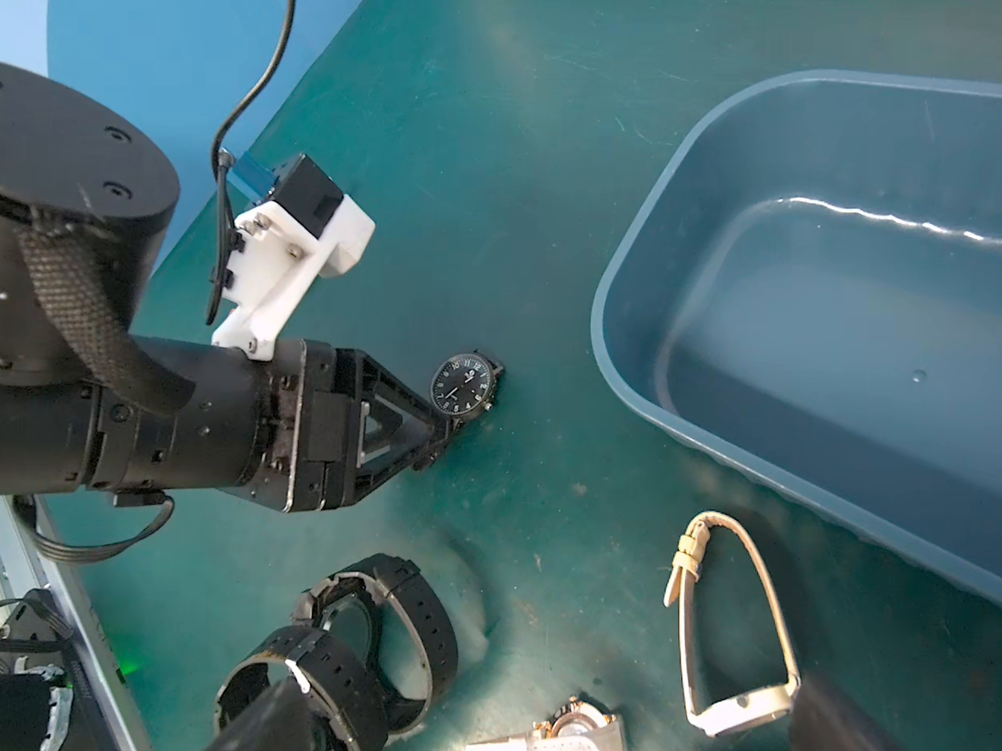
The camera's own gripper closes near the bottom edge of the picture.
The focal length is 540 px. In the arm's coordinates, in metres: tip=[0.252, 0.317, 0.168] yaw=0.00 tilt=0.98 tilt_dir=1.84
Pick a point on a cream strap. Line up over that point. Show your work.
Cream strap: at (763, 704)
Where the gripper would land: (673, 718)
Error right in the image ~ 0.036 m
Error up in the image ~ 0.004 m
Image right, in the arm's axes = (cos(yaw), sin(yaw)) = (cos(0.00), sin(0.00)) = (1.000, 0.000)
Image up, in the arm's axes = (-sin(yaw), cos(yaw)) = (0.000, 1.000)
Move = error right * image right + error up * image up = 0.036 * (1.000, 0.000) + 0.004 * (0.000, 1.000) = (0.036, 0.004) m
Goal = tip + move = (0.252, 0.317) + (0.036, 0.004) = (0.288, 0.321) m
Distance to move = sqrt(0.036**2 + 0.004**2) = 0.036 m
Lined up to begin with (within 0.02 m)? 0.036 >= 0.02, so no
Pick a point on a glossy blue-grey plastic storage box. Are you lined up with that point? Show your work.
Glossy blue-grey plastic storage box: at (954, 299)
Where the gripper would land: (673, 718)
Error right in the image ~ 0.142 m
Error up in the image ~ 0.155 m
Image right, in the arm's axes = (cos(yaw), sin(yaw)) = (cos(0.00), sin(0.00)) = (1.000, 0.000)
Image up, in the arm's axes = (-sin(yaw), cos(yaw)) = (0.000, 1.000)
Move = error right * image right + error up * image up = 0.142 * (1.000, 0.000) + 0.155 * (0.000, 1.000) = (0.142, 0.155) m
Goal = tip + move = (0.252, 0.317) + (0.142, 0.155) = (0.394, 0.472) m
Distance to move = sqrt(0.142**2 + 0.155**2) = 0.210 m
Lined up (within 0.02 m)? 0.210 >= 0.02, so no
